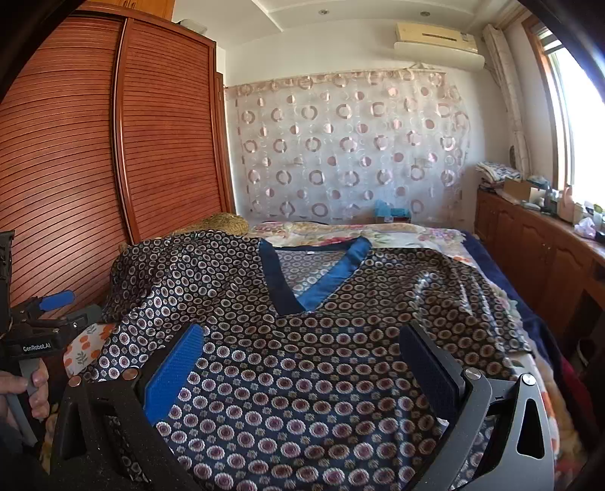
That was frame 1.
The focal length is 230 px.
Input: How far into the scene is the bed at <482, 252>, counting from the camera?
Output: approx. 0.96 m
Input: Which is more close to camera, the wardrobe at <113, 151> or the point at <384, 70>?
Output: the wardrobe at <113, 151>
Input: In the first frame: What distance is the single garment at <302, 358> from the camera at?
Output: approx. 0.22 m
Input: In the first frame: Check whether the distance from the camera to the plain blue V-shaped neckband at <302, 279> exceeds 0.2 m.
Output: yes
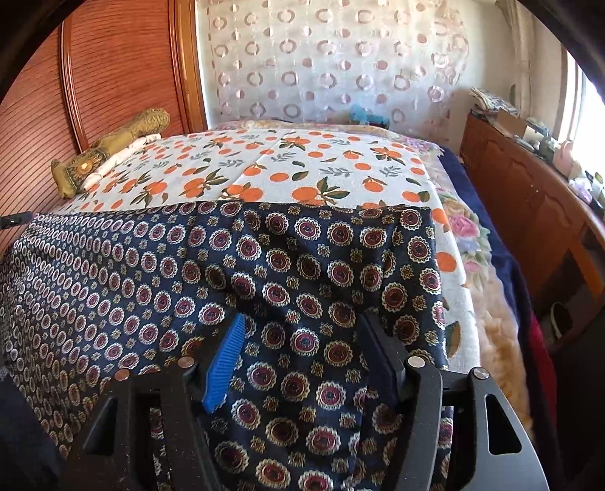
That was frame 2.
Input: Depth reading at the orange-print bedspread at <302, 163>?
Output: approx. 0.28 m
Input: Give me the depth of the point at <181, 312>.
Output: approx. 0.12 m
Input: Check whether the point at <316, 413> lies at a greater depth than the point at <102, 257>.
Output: no
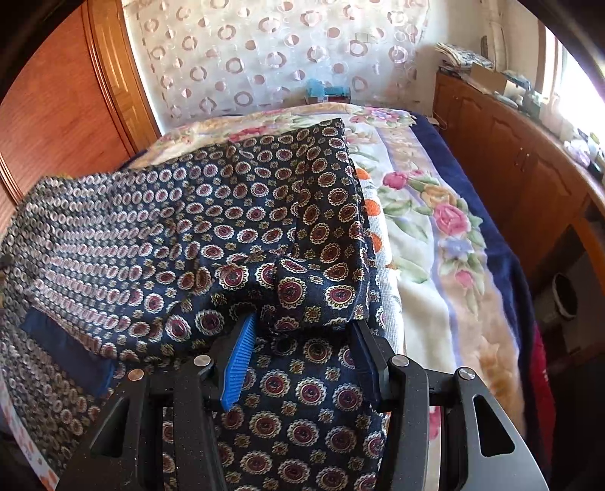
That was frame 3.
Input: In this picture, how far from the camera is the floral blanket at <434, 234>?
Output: approx. 0.51 m
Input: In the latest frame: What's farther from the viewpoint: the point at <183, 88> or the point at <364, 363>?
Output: the point at <183, 88>
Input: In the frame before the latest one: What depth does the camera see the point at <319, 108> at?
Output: approx. 1.69 m
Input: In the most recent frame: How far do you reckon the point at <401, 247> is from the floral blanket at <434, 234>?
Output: approx. 0.12 m
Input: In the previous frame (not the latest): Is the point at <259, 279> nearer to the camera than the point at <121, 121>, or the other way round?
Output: the point at <259, 279>
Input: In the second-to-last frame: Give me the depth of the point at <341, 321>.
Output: approx. 0.12 m
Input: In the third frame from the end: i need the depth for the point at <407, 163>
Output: approx. 1.77 m
